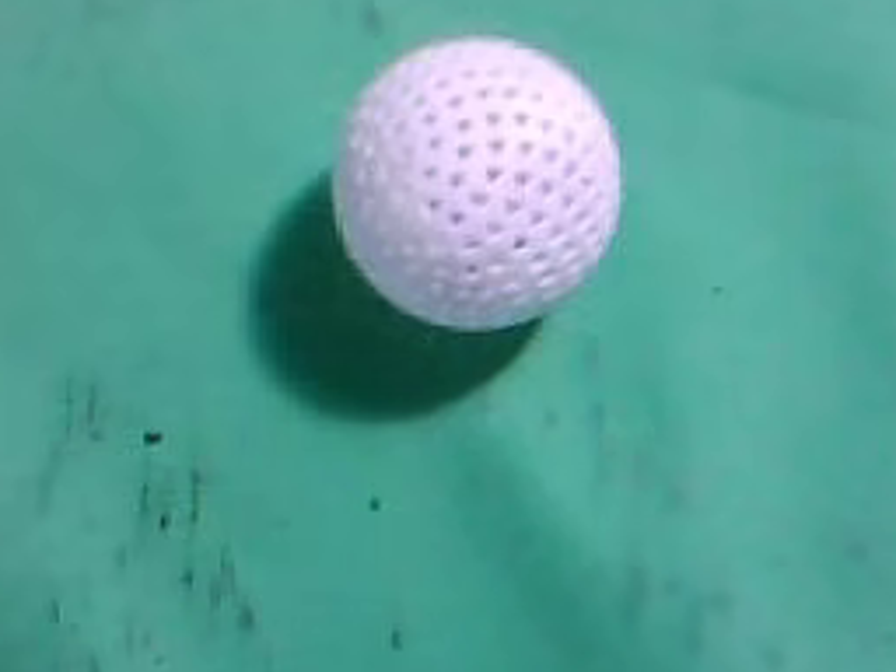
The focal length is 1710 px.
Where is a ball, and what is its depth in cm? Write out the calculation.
Pixel: (474, 180)
Opposite edges: (477, 40), (477, 330)
Size in the image = 330 − 40 = 290 px
True size ≈ 4.1 cm
Depth = focal length × true size ÷ size in the image = 1710 × 4.1 ÷ 290 = 24.2 cm
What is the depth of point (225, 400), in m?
0.268
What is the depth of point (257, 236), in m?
0.274
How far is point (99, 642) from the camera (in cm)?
26.0
